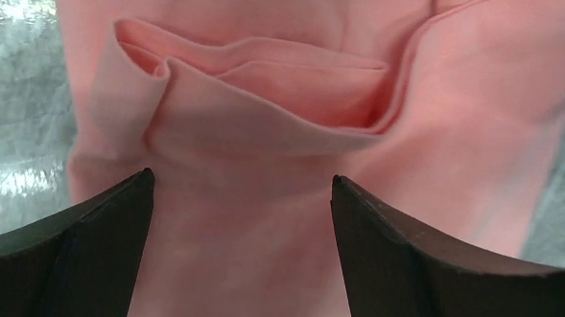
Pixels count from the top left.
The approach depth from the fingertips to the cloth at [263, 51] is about 4cm.
